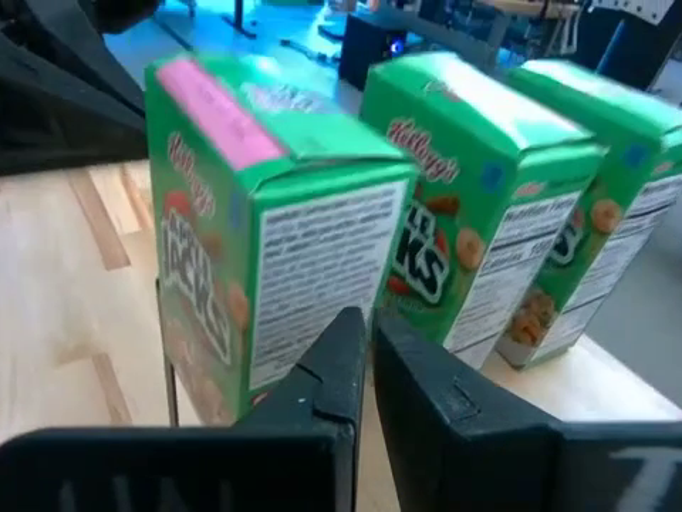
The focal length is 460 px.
Pick the nearer of the spot at (343, 329) and the spot at (132, 56).
=> The spot at (343, 329).
Pick the nearer of the spot at (43, 209) and the spot at (353, 111).
=> The spot at (43, 209).
Pick the nearer of the spot at (550, 268) and the spot at (610, 313).
=> The spot at (550, 268).
What distance is the spot at (299, 32) from the camera at?
=> 4.29 m.
I need the actual distance from the spot at (132, 56) to the spot at (343, 329), not the on-screen one.
=> 3.73 m.
If you measured straight from the spot at (353, 111) to the spot at (43, 209) with a ruler, what would you get?
=> 2.91 m.
The spot at (550, 268) to the spot at (610, 313), how far?
=> 1.98 m.
